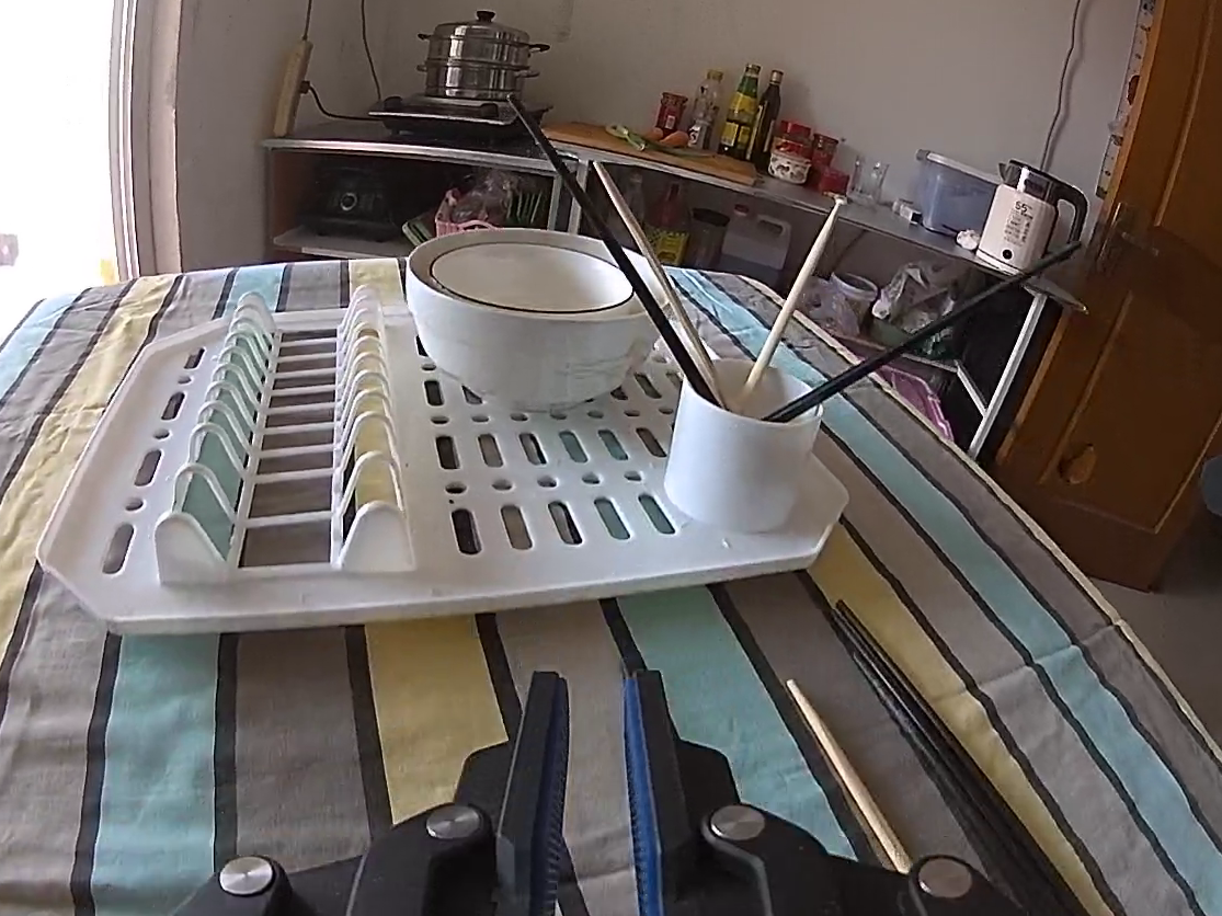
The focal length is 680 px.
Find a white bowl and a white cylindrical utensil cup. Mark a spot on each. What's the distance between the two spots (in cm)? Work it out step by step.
White bowl: pixel (510, 355), depth ≈ 32.8 cm
White cylindrical utensil cup: pixel (734, 474), depth ≈ 30.1 cm
Offset across the image ≈ 12.2 cm
Depth offset = 32.8 − 30.1 = 2.7 cm
Straight-line distance = √(offset across the image² + depth offset²) = √(12.2² + 2.7²) = 12.5 cm
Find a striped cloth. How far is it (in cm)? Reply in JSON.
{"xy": [77, 815], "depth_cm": 15.6}
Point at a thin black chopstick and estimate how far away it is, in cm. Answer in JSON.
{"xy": [655, 311], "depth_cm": 29.6}
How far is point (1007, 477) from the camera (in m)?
1.502
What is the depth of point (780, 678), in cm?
26.6
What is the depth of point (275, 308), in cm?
45.8
